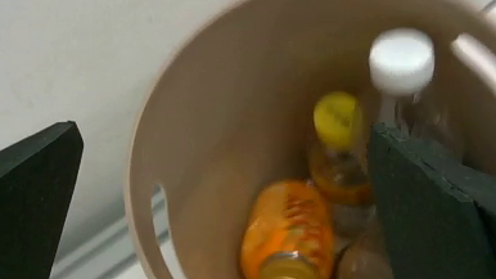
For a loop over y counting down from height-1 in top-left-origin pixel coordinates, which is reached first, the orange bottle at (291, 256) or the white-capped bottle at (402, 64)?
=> the orange bottle
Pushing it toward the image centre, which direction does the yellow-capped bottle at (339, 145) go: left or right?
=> left
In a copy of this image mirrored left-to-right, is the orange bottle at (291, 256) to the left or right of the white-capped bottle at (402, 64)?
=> right
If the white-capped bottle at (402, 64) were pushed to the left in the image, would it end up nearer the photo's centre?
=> yes
